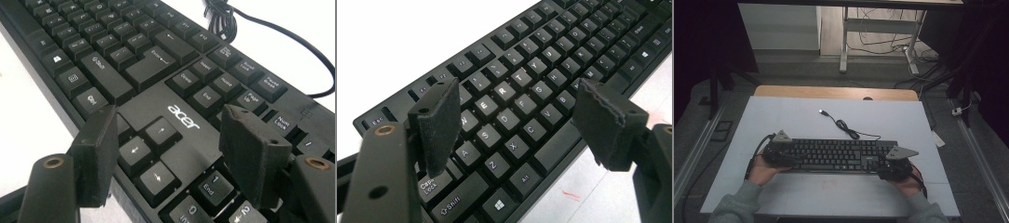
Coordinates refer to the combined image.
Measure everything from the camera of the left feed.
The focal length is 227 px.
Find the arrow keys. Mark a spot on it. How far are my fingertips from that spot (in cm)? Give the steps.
Where the fingertips would meet: at (167, 126), depth ≈ 11.2 cm
Arrow keys: at (148, 152), depth ≈ 12.1 cm
Forward = object depth - fingertip depth = 12.1 - 11.2 = 0.9 cm
Right of the fingertips ≈ -0.9 cm
Down from the fingertips ≈ 1.4 cm
Straight-line distance = √(forward² + right² + down²) = √(0.9² + (-0.9)² + 1.4²) = 1.9 cm
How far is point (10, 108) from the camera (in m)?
0.159
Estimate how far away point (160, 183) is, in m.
0.112
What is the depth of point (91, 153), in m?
0.070
